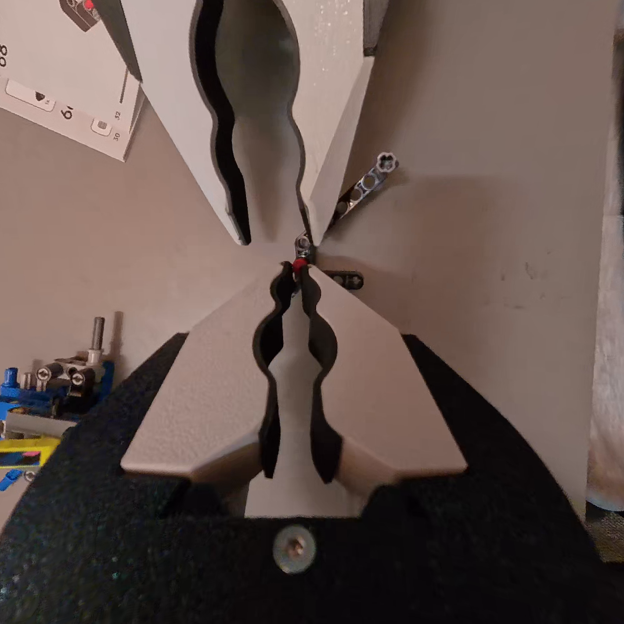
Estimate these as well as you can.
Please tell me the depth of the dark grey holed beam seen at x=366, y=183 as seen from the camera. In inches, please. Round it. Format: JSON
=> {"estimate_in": 7}
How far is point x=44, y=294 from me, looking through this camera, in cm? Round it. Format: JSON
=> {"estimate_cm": 18}
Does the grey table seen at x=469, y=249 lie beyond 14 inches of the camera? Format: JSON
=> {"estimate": false}
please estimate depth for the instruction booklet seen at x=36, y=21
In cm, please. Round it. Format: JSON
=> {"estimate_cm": 16}
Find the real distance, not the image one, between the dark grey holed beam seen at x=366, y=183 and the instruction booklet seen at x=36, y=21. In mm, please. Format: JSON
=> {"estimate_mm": 176}
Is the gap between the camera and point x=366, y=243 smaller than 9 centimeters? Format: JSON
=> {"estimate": false}
